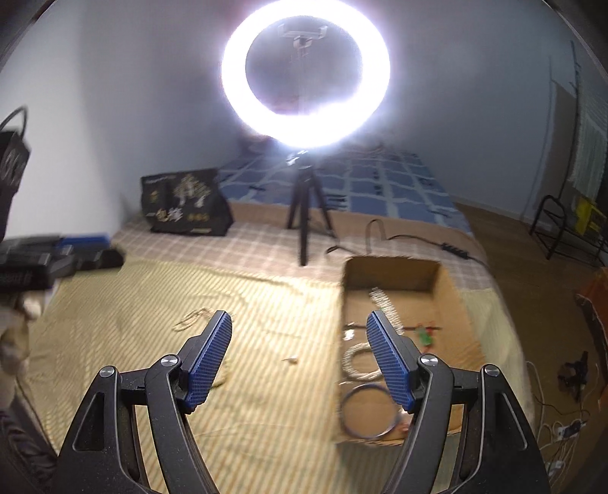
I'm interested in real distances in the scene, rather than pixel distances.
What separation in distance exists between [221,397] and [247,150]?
46.16 inches

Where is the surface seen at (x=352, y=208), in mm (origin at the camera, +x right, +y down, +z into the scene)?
(150, -124, 642)

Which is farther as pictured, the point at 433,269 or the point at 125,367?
the point at 433,269

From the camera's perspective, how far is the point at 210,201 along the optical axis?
474 millimetres

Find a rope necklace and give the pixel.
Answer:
[384,300]

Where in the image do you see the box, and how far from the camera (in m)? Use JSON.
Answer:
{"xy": [392, 270], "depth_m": 0.350}

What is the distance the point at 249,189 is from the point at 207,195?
0.973ft

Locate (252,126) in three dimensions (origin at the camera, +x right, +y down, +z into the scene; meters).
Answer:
(-0.078, -0.213, 0.349)

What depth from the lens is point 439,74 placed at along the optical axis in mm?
985

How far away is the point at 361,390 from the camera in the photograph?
0.236 meters

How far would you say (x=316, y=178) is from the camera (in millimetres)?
415

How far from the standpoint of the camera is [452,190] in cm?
144.0

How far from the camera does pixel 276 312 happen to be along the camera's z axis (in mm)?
343

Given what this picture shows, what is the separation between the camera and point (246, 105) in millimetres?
325

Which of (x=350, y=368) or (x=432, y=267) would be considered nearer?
(x=350, y=368)

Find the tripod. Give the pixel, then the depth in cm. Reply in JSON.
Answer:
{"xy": [304, 213], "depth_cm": 41.9}

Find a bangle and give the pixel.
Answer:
(366, 410)

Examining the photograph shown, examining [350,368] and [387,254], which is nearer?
[350,368]

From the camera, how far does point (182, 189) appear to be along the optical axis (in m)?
0.471

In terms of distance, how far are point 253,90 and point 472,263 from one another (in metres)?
0.558

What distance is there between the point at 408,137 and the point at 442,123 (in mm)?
281
